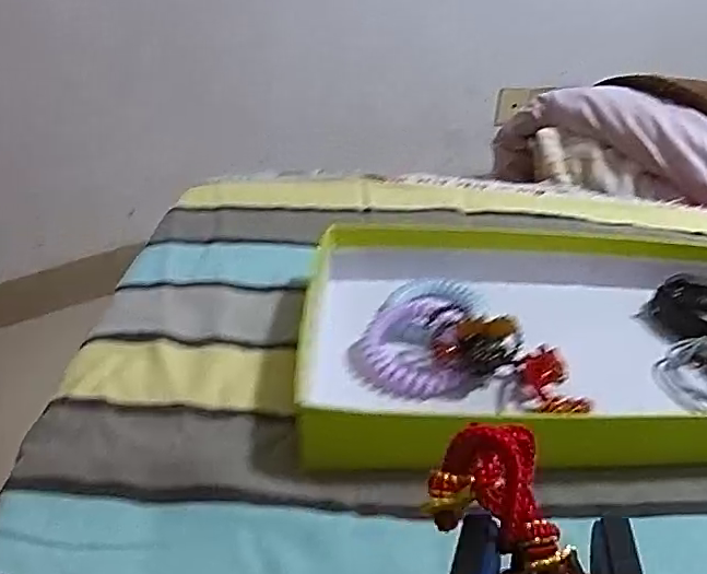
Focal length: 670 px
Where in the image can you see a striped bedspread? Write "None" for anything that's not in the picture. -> (x=225, y=539)
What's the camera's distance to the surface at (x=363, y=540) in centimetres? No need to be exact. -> 23 centimeters
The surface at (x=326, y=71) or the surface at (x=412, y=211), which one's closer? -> the surface at (x=412, y=211)
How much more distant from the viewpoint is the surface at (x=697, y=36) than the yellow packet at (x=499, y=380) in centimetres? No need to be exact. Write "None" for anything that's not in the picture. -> None
